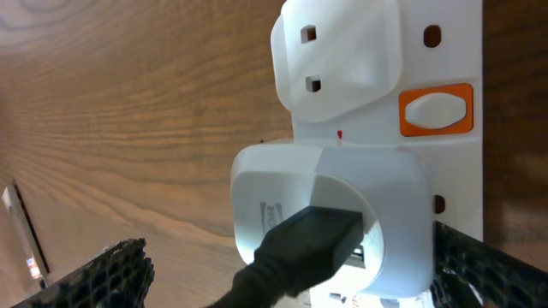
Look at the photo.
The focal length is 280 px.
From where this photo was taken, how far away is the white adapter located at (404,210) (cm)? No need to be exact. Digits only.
7
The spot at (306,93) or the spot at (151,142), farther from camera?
spot at (151,142)
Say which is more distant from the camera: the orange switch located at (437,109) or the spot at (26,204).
spot at (26,204)
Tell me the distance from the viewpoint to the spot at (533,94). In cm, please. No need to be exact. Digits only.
9
